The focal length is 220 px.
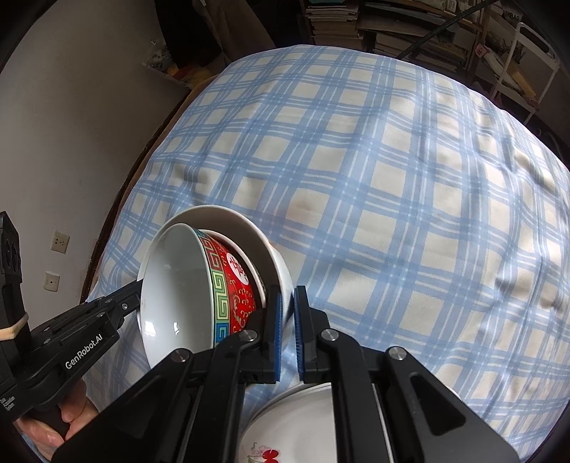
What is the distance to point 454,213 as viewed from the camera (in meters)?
0.15

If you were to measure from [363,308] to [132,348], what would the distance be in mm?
248

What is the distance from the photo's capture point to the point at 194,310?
0.15 m

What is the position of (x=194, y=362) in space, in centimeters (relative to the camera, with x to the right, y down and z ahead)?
(-3.2, 4.5, 6.5)

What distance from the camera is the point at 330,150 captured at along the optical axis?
188 mm

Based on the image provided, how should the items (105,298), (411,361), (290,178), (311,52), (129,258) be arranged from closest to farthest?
(411,361)
(105,298)
(290,178)
(129,258)
(311,52)

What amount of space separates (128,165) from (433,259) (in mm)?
1142

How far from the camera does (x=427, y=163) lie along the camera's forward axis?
165mm

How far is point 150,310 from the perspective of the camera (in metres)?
0.14

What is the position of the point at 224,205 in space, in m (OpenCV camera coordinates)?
(-0.056, -0.029, 0.199)

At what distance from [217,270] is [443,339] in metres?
0.17

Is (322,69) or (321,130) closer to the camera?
(321,130)

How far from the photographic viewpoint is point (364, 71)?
0.702 feet

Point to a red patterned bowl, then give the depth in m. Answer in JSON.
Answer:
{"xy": [234, 285], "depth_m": 0.109}

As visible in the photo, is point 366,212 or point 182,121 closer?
point 366,212

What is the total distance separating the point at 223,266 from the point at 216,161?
15.2 centimetres

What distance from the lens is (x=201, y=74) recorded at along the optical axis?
69.7 cm

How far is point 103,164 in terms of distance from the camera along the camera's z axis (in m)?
0.69
